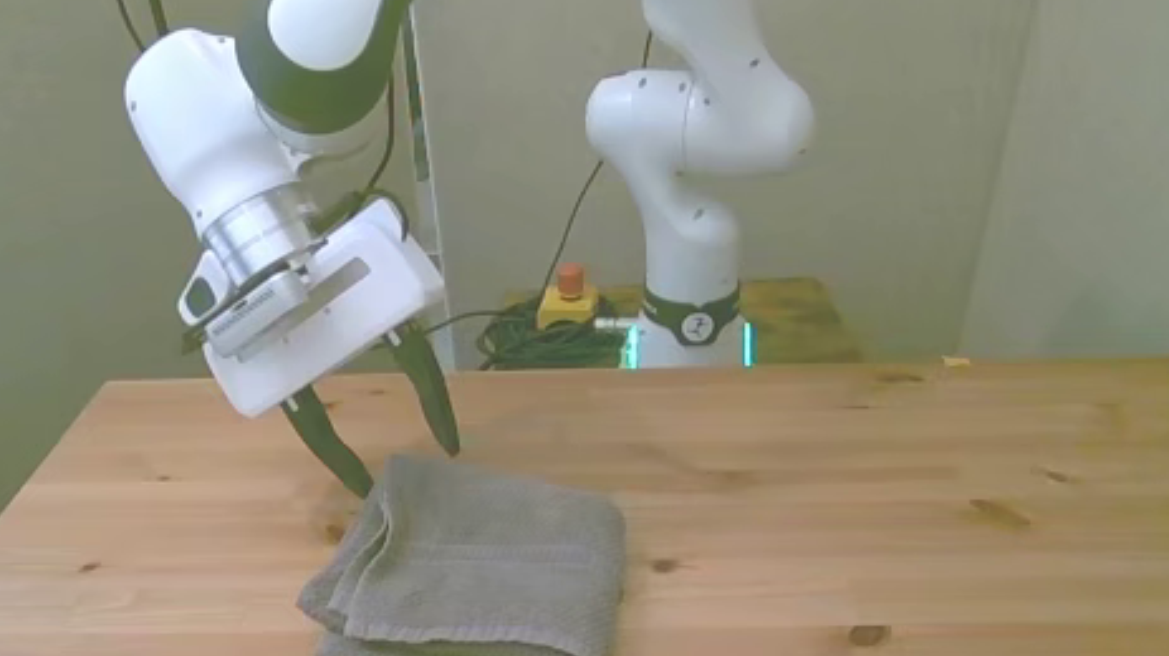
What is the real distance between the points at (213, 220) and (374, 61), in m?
0.16
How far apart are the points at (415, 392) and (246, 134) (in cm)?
21.3
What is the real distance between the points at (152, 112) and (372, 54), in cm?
16.8
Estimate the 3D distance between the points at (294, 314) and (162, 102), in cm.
16.5
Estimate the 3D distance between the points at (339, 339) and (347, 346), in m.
0.008
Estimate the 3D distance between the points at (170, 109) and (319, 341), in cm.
18.4
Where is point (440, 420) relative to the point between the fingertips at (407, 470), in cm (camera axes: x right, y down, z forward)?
2.8, -3.7, -3.0
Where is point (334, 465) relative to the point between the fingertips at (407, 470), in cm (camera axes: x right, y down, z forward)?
-5.7, -0.4, 0.9
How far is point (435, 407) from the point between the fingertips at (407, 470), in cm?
6.1
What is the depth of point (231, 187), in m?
0.68
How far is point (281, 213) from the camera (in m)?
0.69
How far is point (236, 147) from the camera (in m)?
0.69
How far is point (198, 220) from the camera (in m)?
0.70
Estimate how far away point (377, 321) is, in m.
0.70
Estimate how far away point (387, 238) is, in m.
0.68
